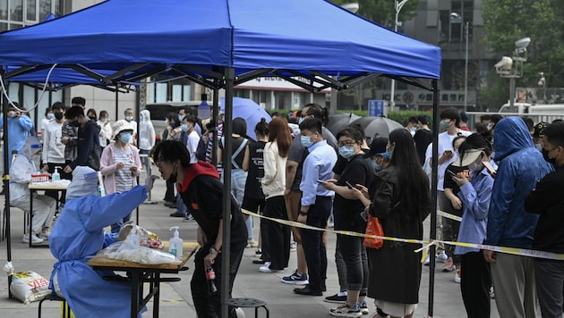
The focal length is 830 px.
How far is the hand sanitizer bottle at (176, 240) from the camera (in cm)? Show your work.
Edges: (177, 226), (176, 258)
True size ≈ 25.1 cm
Size in pixels = √((177 − 176)² + (258 − 226)²) = 32 px
Distance from the camera = focal length × true size ÷ size in pixels = 830 × 25.1 ÷ 32 = 651.0 cm
